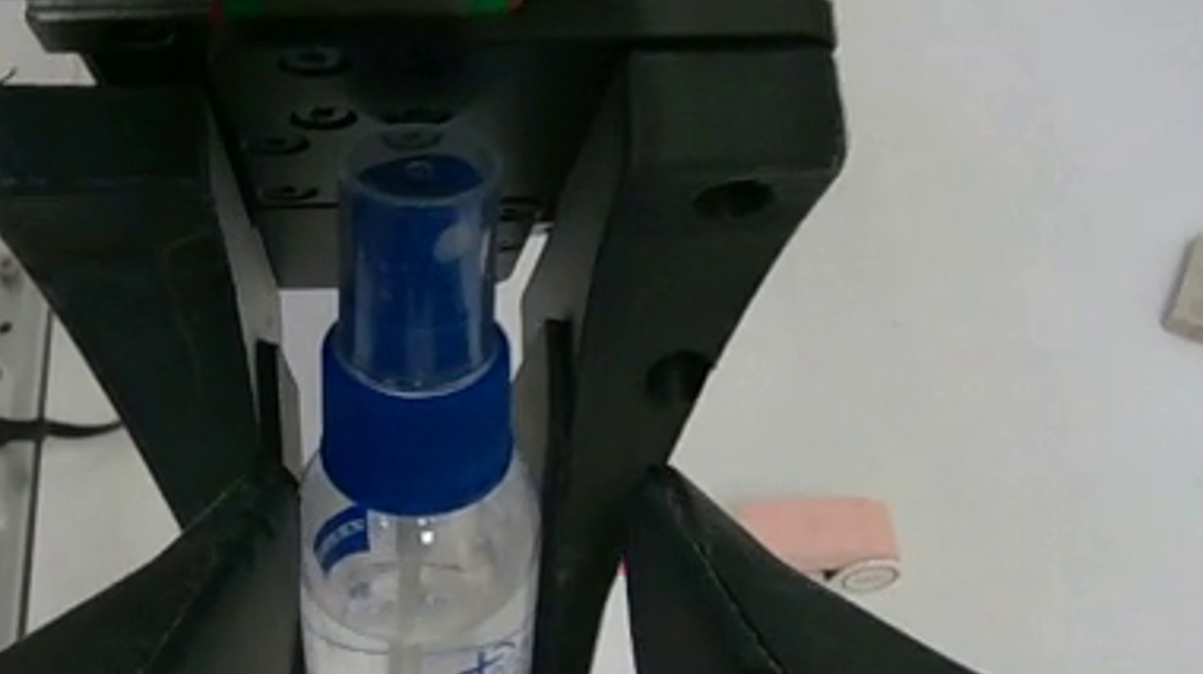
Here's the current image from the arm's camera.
(1) If you guide a person sharing the camera's view toward the blue cap near (419, 438) by clock directions, with 12 straight ahead, is it closer to 3 o'clock or 9 o'clock?
Options: 9 o'clock | 3 o'clock
Solution: 9 o'clock
(2) Turning the picture 90 degrees anticlockwise into portrait, which half would hold the blue cap near (419, 438), the bottom or top?
Options: top | bottom
Solution: bottom
